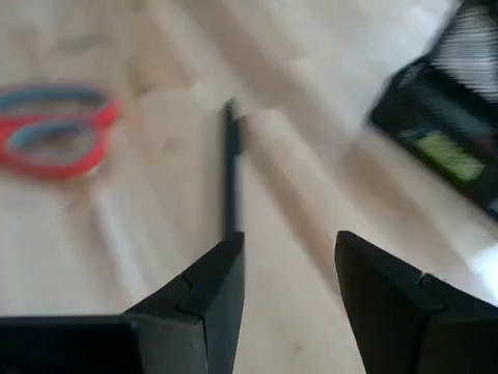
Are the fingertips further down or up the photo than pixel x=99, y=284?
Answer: In the photo, the fingertips appear further up.
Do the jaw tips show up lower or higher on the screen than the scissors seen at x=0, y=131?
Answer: The jaw tips are lower in the picture.
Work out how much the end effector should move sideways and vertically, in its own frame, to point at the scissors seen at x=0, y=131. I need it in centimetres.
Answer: Move the gripper 14.7cm left and 2.2cm up.
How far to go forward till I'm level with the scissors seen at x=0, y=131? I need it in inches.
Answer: Something like 3.0in.
